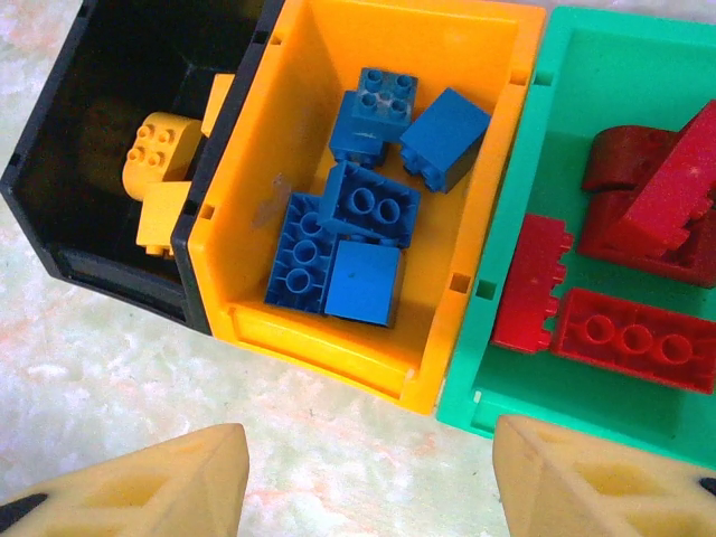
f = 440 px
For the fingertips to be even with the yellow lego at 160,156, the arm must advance 20.6 centimetres.
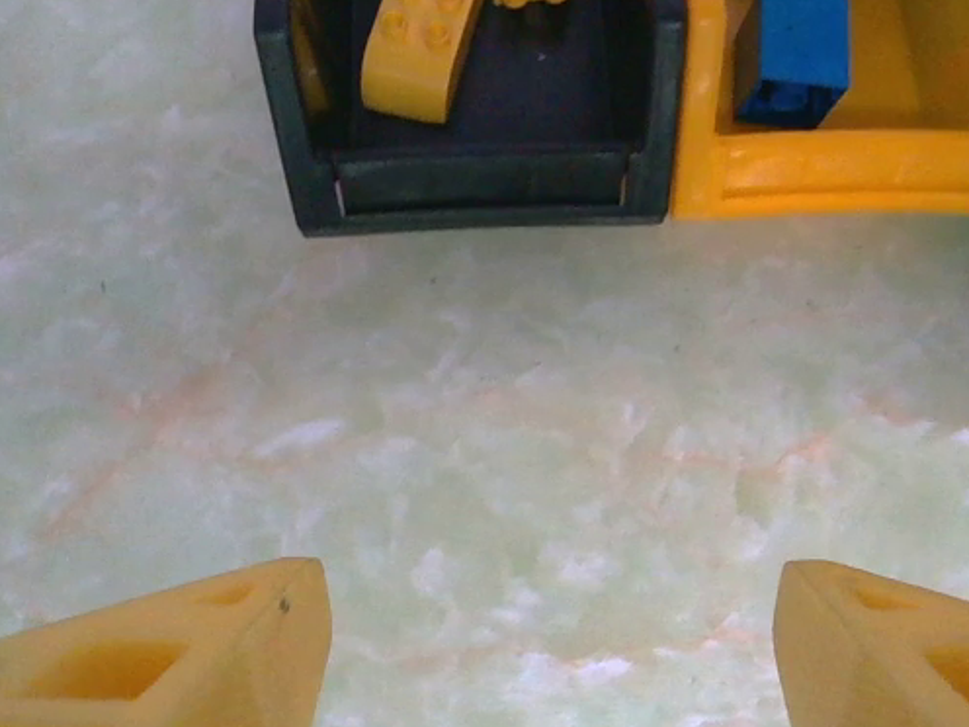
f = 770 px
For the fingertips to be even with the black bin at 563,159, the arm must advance 16.4 centimetres.
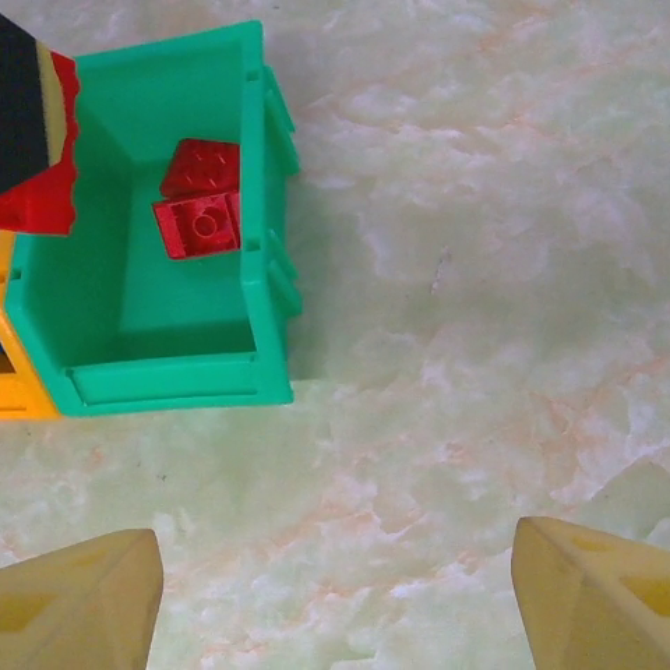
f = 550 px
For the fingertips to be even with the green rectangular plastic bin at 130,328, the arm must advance 21.6 centimetres.
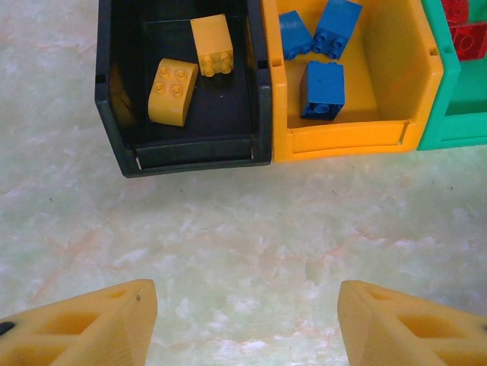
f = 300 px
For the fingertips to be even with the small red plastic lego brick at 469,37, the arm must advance 24.1 centimetres.
